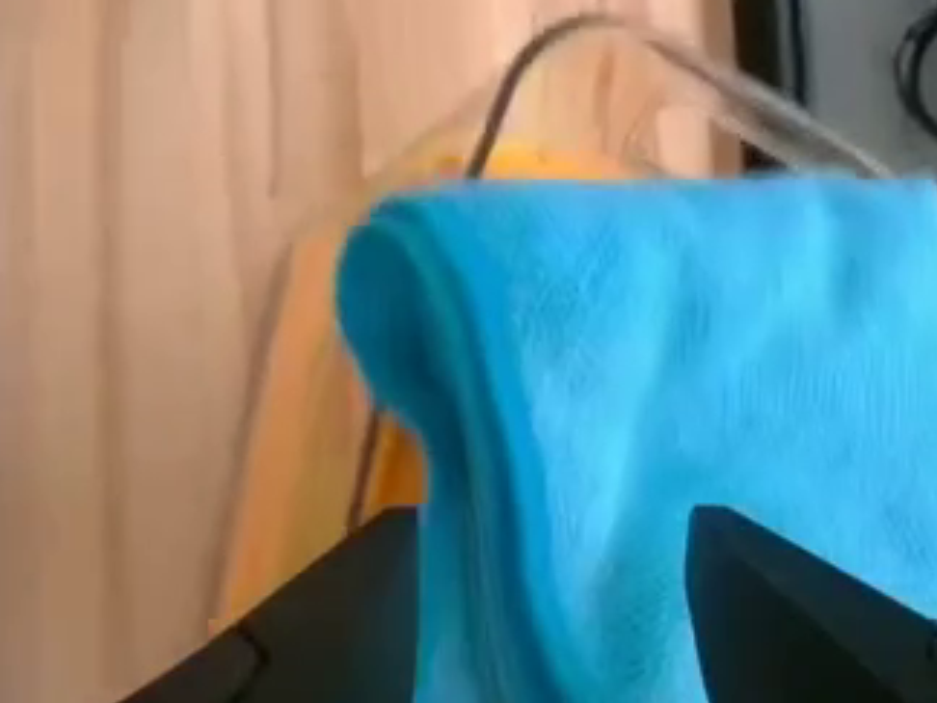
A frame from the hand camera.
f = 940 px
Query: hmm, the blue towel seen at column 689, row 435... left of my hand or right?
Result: right
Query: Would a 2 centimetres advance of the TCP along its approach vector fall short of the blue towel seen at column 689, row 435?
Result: yes
